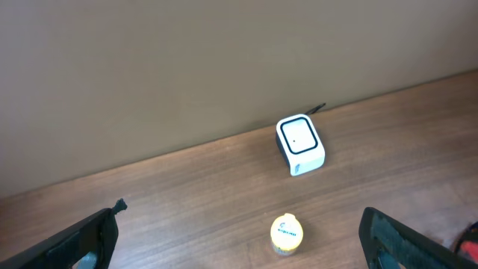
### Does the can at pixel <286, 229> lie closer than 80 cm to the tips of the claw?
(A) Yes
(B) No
A

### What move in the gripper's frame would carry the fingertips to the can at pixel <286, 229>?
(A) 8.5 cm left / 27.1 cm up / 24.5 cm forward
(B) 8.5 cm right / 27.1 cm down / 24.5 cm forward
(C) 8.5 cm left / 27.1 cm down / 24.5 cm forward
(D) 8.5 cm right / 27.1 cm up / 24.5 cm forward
B

